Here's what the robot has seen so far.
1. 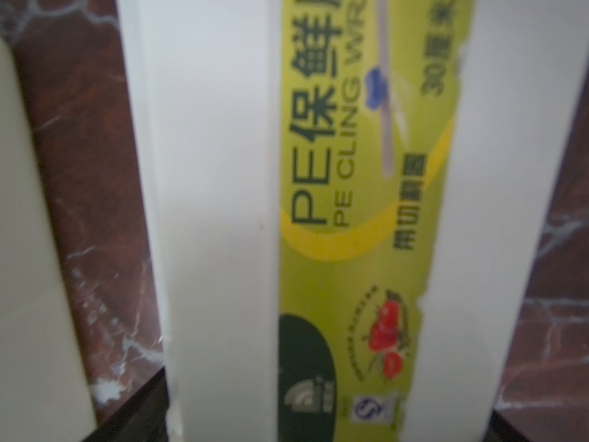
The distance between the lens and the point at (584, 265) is 9.4cm.
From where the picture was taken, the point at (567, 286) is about 9.8cm away.
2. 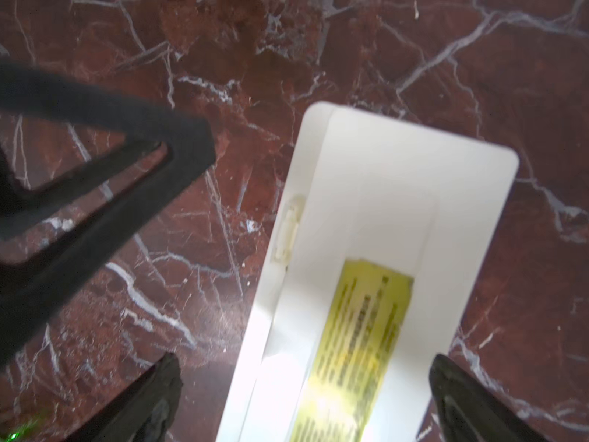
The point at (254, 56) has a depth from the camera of 21.2cm.
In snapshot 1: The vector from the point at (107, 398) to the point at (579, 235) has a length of 22.5cm.
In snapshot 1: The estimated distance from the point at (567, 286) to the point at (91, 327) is 20.8cm.
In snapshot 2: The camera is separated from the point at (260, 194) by 21.4cm.
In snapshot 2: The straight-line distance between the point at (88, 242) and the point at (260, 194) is 15.2cm.
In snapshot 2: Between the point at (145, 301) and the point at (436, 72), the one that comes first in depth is the point at (436, 72).
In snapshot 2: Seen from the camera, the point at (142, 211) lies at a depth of 7.6cm.
